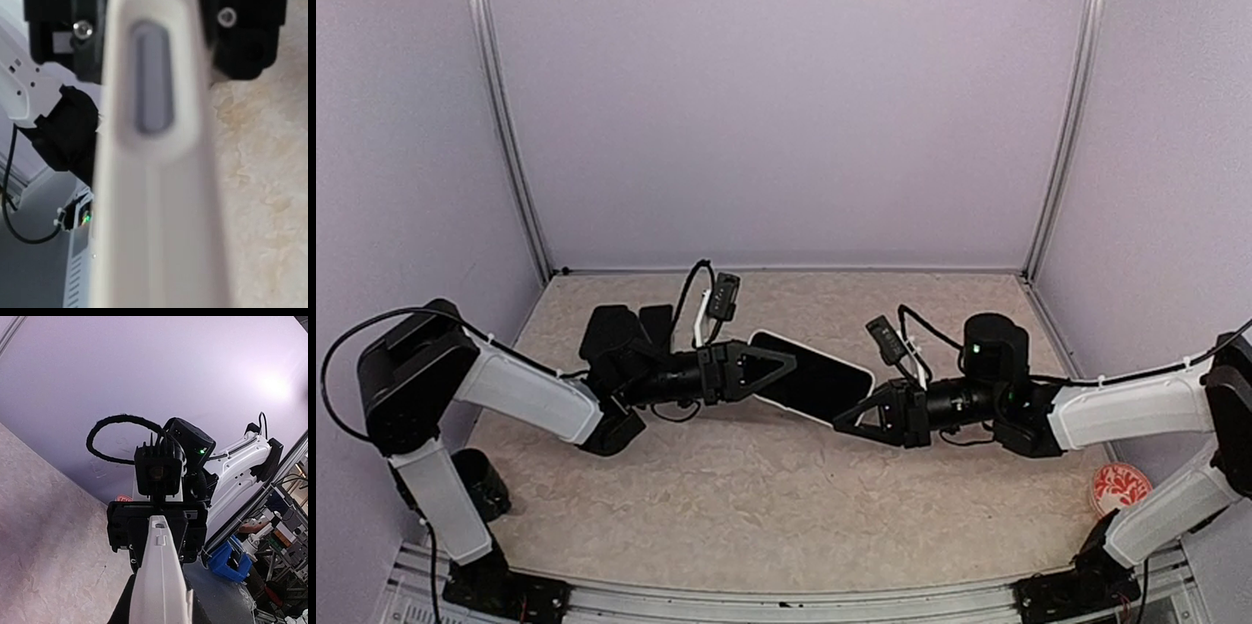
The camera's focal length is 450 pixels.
In three-dimensional space, how far apart are point (235, 35) and the side button at (151, 91)? (Unit: inches)
Around 4.9 in.
Which is closer to the camera if you compare point (263, 134) and the side button at (151, 91)?
The side button at (151, 91).
How far does the camera sit from point (47, 199)? (Unit: inches)
Around 29.0 in.
How far away does point (295, 175) sit from the point where this was shot? (Unit: inches)
Around 15.0 in.
Which of point (235, 35) or point (81, 156) is the shorter distance from the camera?
Point (235, 35).
